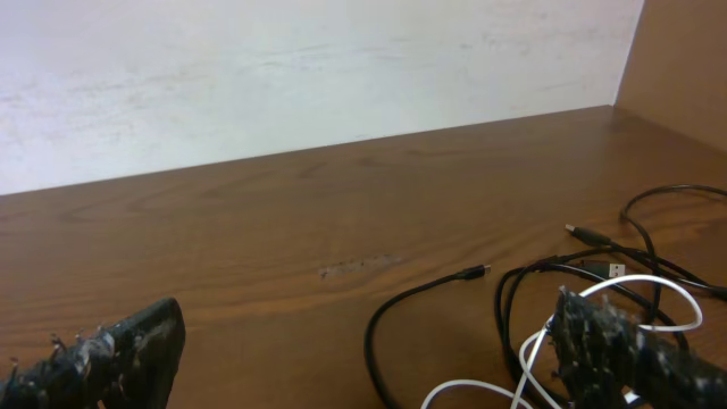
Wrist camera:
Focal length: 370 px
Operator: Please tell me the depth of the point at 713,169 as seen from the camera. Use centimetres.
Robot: From the viewpoint of this photo, the point at 713,169 is 45.7 cm away.
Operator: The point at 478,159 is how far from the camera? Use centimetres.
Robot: The distance between the lens and the point at 478,159 is 53.3 cm.
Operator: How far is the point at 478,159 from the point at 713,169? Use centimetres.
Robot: Measured in 3D, the distance from the point at 478,159 to the point at 713,169 is 28.2 cm.
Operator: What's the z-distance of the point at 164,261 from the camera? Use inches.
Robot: The range from the camera to the point at 164,261 is 15.7 in.
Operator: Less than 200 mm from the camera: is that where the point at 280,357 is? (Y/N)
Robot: N.
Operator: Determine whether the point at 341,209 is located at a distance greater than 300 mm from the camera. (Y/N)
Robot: Y.
